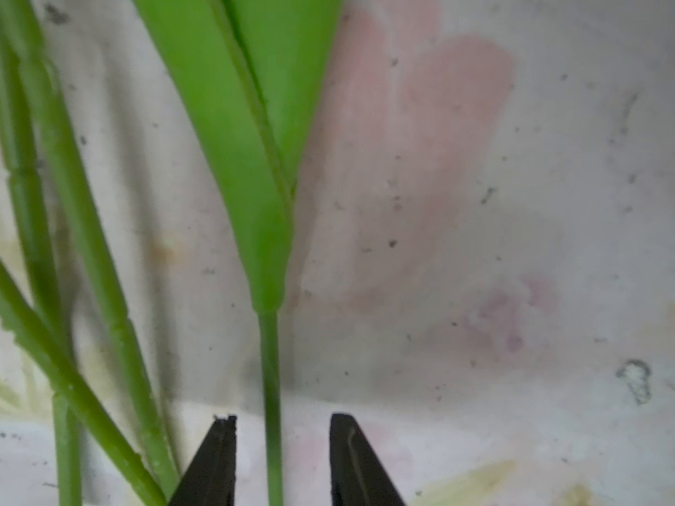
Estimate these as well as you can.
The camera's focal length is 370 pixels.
1. The surface at (391, 227) from the surface at (106, 259), distance?
about 6.3 cm
2. Can you tell me which is farther away, the surface at (73, 452) or the surface at (249, 264)?
the surface at (73, 452)
3. So how far away from us is the surface at (570, 24) in this picture?
about 7.6 cm
4. distance from camera to the surface at (455, 85)?
about 7.7 cm
5. The surface at (455, 85) from the surface at (570, 24), distance?
about 2.3 cm
